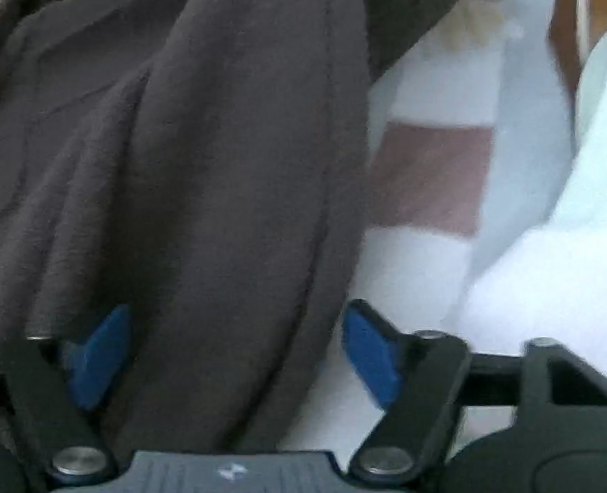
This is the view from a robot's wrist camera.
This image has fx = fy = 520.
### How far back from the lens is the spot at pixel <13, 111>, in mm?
299 millimeters

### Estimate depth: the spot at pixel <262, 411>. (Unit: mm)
158 millimeters

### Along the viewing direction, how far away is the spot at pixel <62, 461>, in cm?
6.0 centimeters

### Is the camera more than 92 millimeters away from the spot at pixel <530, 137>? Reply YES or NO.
YES

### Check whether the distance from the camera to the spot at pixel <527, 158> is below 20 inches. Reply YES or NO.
YES

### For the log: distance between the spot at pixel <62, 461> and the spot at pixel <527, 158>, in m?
0.219 meters

